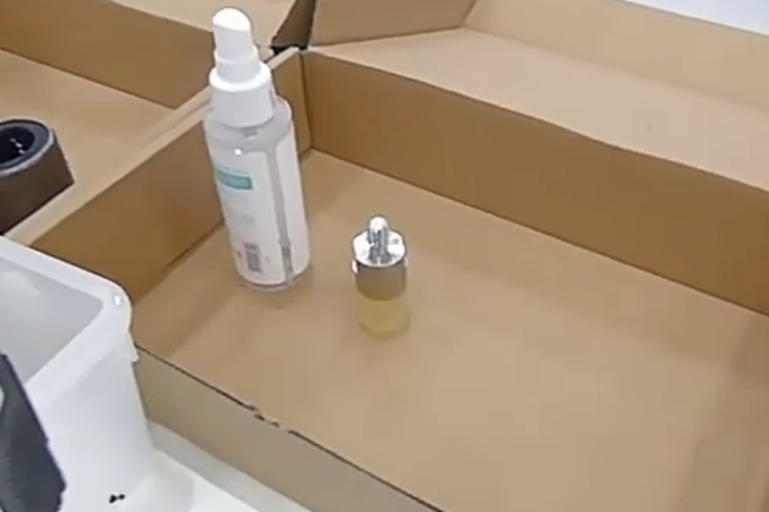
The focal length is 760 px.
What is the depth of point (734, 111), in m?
0.492
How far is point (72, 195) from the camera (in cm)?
34.9
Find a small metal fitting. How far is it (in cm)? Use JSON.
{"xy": [384, 276], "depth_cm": 34.9}
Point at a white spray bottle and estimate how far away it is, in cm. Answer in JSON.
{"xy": [249, 168], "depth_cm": 34.0}
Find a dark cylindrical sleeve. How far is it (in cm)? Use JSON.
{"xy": [3, 175], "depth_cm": 35.4}
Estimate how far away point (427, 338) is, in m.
0.373
